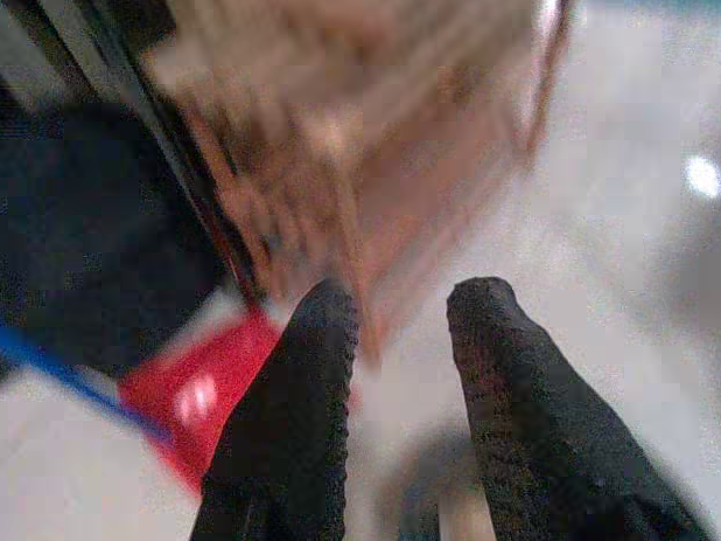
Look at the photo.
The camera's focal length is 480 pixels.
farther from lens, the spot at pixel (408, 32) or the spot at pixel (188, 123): the spot at pixel (188, 123)
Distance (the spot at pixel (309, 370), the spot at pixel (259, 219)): 539mm
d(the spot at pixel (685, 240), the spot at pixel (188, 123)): 787mm
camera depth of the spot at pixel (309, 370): 71mm
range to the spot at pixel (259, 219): 591mm
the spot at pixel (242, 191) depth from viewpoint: 557mm
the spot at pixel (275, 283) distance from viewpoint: 740mm
